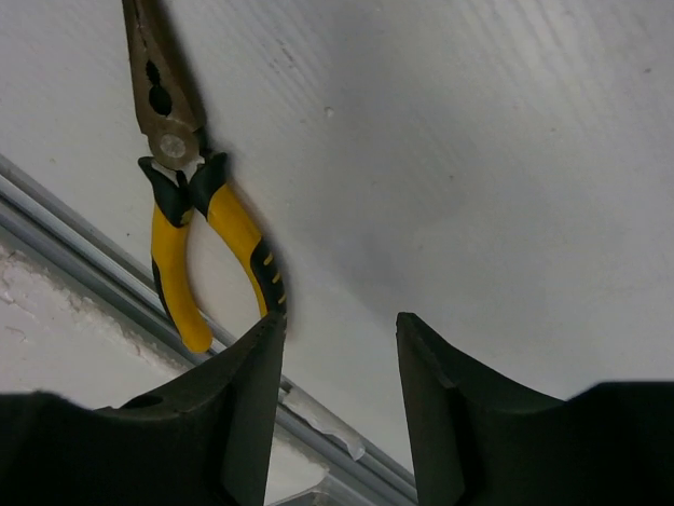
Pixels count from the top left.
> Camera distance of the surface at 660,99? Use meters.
0.129 meters.
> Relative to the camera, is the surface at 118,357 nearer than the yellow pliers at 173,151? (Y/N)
N
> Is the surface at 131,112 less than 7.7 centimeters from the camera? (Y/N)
N
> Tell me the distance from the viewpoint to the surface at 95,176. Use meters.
It's about 0.171 meters away.
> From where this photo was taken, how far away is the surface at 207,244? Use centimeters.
18.1 centimeters or so.
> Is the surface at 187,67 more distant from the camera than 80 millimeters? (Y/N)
Y
